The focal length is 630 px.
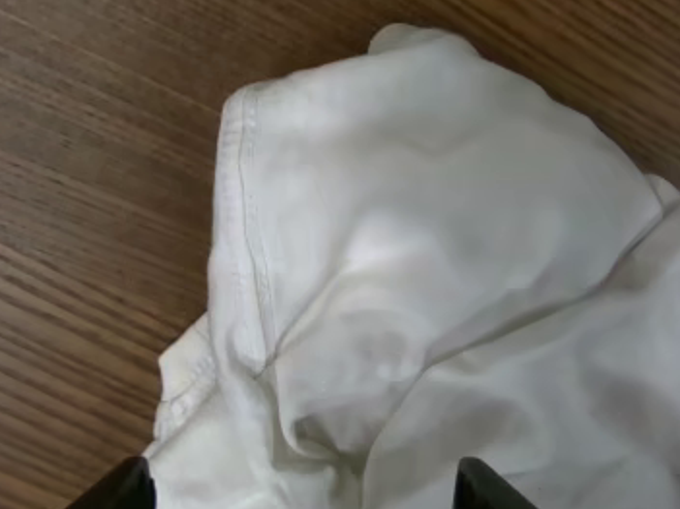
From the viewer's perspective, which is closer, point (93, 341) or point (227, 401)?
point (227, 401)

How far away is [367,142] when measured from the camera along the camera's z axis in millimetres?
162

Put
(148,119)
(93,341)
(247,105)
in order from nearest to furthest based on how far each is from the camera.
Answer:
(247,105)
(148,119)
(93,341)

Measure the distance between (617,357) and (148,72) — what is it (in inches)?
6.14

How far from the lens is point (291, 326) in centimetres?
16.9

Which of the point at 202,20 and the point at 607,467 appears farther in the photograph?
the point at 607,467

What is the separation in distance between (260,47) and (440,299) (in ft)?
0.276

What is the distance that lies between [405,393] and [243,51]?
104 millimetres

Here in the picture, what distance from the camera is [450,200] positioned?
0.166m

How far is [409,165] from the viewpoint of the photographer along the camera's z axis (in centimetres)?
16.4

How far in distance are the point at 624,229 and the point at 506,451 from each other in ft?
0.233

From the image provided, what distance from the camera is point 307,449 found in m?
0.174

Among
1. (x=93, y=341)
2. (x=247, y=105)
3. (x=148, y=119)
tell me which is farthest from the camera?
(x=93, y=341)

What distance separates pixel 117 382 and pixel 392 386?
0.310 feet

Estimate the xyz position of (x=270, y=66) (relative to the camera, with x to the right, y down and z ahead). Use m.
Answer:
(-0.019, -0.052, 0.174)

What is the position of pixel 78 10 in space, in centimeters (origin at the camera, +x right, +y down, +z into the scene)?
(-6.9, -6.5, 16.4)

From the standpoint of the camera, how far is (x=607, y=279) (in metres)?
0.182

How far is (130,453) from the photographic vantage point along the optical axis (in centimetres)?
21.7

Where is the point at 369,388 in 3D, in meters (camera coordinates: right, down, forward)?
(0.008, 0.036, 0.171)

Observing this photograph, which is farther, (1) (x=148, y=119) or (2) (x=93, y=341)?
(2) (x=93, y=341)

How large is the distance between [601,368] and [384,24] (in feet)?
0.380

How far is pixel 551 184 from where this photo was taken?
0.560 ft

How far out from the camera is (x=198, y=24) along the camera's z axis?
168mm
